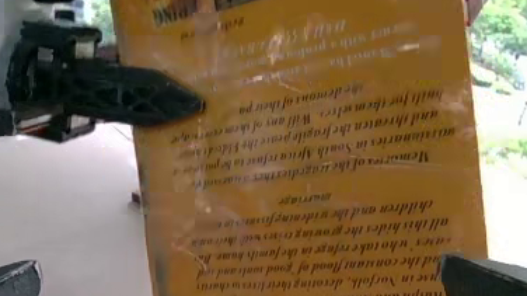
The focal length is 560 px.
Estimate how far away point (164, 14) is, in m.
0.243
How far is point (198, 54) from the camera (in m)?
0.240
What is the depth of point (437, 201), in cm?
20.9
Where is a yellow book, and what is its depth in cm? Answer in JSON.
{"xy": [309, 204], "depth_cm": 23.1}
